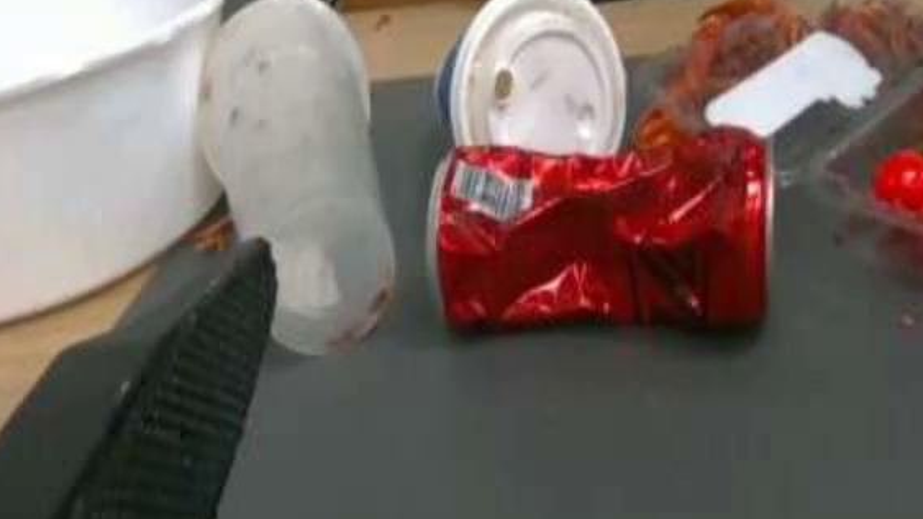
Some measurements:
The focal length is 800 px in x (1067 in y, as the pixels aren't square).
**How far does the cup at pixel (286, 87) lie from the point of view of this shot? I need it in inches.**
About 14.4 in from the camera.

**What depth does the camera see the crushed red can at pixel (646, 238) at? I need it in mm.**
Maybe 309 mm.

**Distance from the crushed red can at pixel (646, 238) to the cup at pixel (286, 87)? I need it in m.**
roughly 0.174 m

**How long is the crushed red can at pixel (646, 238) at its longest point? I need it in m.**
Roughly 0.130 m.

